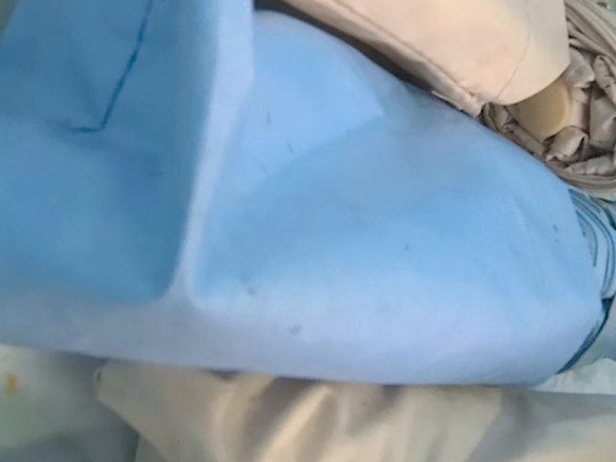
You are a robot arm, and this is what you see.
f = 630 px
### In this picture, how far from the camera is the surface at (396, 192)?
Around 10.6 cm.

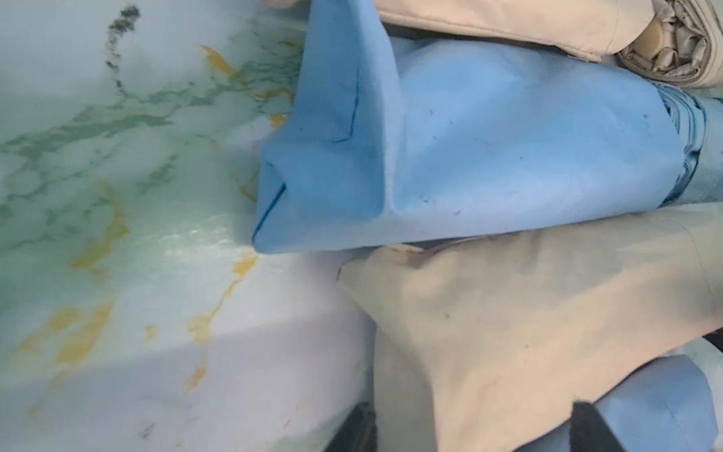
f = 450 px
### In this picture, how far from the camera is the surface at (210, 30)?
Around 13.3 cm.

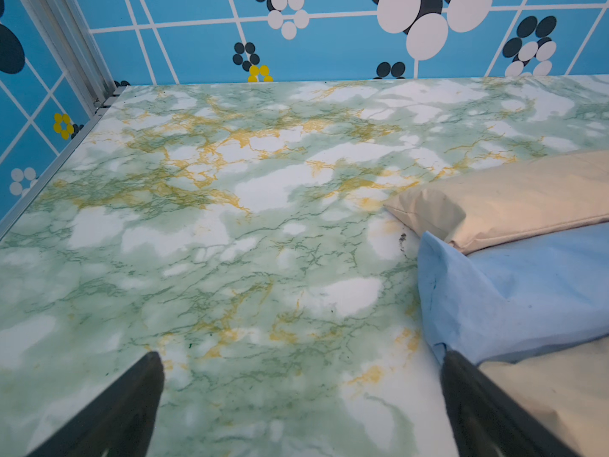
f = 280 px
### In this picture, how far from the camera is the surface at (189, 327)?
Around 18.2 cm.

